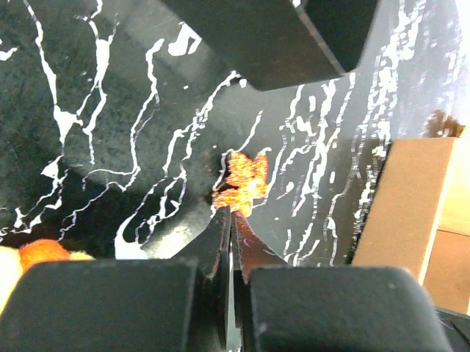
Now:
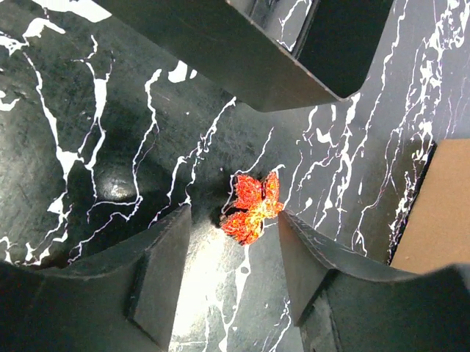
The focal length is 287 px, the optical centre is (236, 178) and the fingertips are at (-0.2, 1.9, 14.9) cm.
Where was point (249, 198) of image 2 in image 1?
[241, 176]
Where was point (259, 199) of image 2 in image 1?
[249, 178]
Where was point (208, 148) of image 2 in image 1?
[204, 124]
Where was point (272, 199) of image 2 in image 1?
[261, 179]
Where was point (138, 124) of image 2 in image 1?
[138, 92]
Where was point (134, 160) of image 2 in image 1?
[132, 128]
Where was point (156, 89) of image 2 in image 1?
[157, 59]
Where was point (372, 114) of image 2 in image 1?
[344, 109]
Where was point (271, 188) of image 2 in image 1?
[260, 168]
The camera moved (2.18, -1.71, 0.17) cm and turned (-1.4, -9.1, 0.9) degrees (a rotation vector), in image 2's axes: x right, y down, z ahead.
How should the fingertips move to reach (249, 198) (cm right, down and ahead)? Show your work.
Match in image 1: (241, 176)
Lens distortion: small
With the camera's turn undone = (241, 176) rotated by (1.4, 9.1, -0.9) degrees = (287, 168)
Shift in x = 287 − 249 = 38 px
Pixels from centre = 287 − 236 = 51 px
Depth = (focal length × move right − pixels from centre × move ahead) ÷ shift = (287 × 2.18 − 51 × 0.17) ÷ 38 = (625.66 − 8.67) ÷ 38 = 616.99 ÷ 38 = 16.2 cm
Right of the camera = (x − centre x) × depth ÷ focal length = (249 − 236) × 16.2 ÷ 287 = 0.7 cm
Down from the camera = (y − centre y) × depth ÷ focal length = (198 − 178) × 16.2 ÷ 287 = 1.1 cm
Offset = (right, down, depth) − fingertips = (0.7, 1.1, 16.2) − (-0.2, 1.9, 14.9) = (0.9, -0.8, 1.3) cm
Between the fingers? maybe
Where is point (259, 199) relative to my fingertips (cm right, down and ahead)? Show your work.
Match in image 1: (249, 178)
Lens distortion: small
With the camera's turn undone = (249, 178) rotated by (1.4, 9.1, -0.9) degrees = (295, 170)
Shift in x = 295 − 259 = 36 px
Pixels from centre = 295 − 236 = 59 px
Depth = (focal length × move right − pixels from centre × move ahead) ÷ shift = (287 × 2.18 − 59 × 0.17) ÷ 36 = (625.66 − 10.03) ÷ 36 = 615.63 ÷ 36 = 17.1 cm
Right of the camera = (x − centre x) × depth ÷ focal length = (259 − 236) × 17.1 ÷ 287 = 1.4 cm
Down from the camera = (y − centre y) × depth ÷ focal length = (199 − 178) × 17.1 ÷ 287 = 1.3 cm
Offset = (right, down, depth) − fingertips = (1.4, 1.3, 17.1) − (-0.2, 1.9, 14.9) = (1.6, -0.6, 2.2) cm
Between the fingers? no
